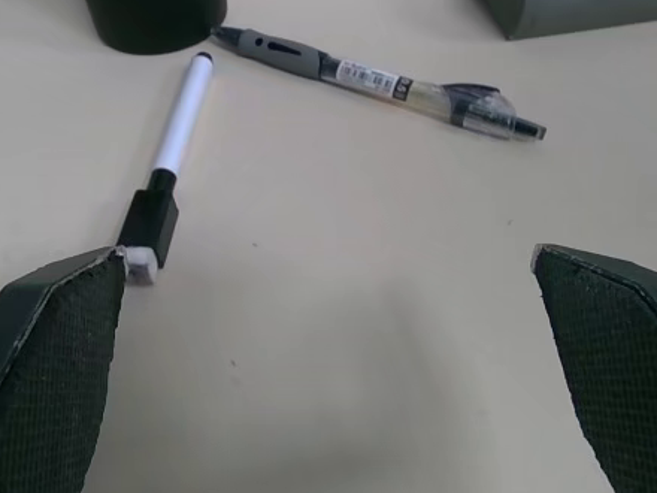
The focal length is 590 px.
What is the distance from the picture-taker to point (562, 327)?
0.10m

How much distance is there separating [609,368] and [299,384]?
8.0 centimetres

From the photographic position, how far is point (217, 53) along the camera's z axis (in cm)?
24.7

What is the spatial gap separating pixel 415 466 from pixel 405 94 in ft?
0.45

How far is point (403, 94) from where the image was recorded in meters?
0.22

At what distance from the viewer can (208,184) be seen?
195mm

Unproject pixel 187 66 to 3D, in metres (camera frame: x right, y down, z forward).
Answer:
(-0.060, -0.077, 0.241)

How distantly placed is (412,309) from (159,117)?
125 mm

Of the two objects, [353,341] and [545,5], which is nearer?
[353,341]

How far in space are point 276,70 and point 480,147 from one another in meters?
0.09

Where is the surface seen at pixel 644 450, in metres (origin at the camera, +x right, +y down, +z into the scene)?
(0.039, 0.025, 0.077)

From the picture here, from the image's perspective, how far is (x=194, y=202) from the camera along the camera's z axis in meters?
0.19

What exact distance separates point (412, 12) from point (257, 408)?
0.647 feet

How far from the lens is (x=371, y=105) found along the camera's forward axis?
0.730 ft

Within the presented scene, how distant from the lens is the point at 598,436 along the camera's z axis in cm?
8.8

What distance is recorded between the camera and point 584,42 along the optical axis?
0.25 metres

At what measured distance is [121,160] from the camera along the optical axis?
20.3cm

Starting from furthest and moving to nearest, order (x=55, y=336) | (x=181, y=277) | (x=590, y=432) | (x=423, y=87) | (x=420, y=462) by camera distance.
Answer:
(x=423, y=87)
(x=181, y=277)
(x=420, y=462)
(x=590, y=432)
(x=55, y=336)

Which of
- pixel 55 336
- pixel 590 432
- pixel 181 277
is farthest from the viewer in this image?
pixel 181 277

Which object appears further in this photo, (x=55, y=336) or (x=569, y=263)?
(x=569, y=263)

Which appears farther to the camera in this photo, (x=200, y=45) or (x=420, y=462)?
(x=200, y=45)

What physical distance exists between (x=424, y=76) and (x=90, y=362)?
18.7 centimetres

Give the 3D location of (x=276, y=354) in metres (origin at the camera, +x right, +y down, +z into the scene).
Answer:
(-0.013, 0.028, 0.153)
